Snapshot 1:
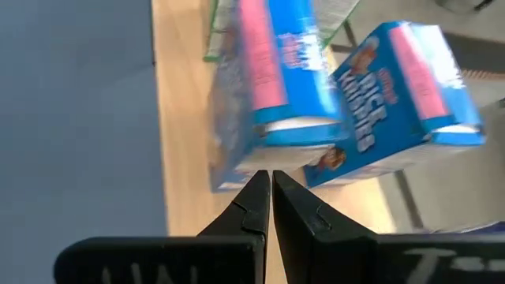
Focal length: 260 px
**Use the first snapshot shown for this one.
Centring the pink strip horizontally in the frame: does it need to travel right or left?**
Left

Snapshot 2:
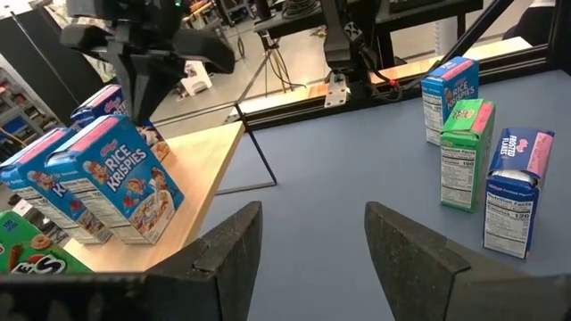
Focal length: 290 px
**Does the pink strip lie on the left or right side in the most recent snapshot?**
Right

